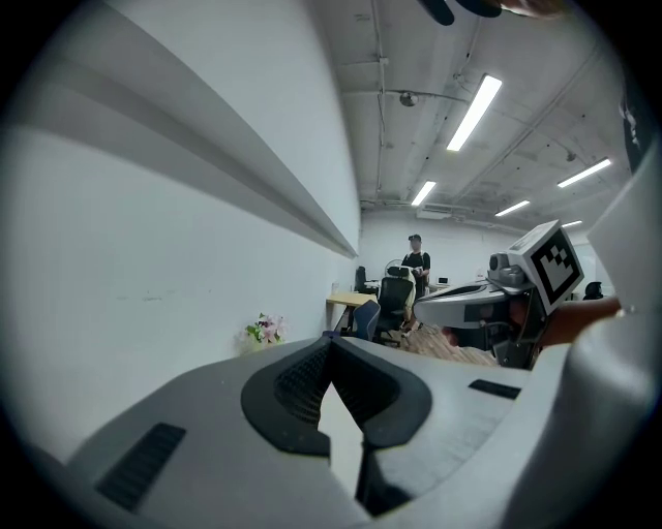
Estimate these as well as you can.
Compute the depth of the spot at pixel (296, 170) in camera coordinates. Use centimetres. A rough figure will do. Depth: 57 centimetres.
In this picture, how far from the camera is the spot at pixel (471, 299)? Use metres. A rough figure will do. Looks like 0.12 metres.
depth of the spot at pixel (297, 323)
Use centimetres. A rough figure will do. About 108 centimetres.
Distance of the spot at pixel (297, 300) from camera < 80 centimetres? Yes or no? No
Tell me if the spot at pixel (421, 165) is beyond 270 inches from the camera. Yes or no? No
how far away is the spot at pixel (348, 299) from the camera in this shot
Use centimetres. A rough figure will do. About 206 centimetres from the camera.
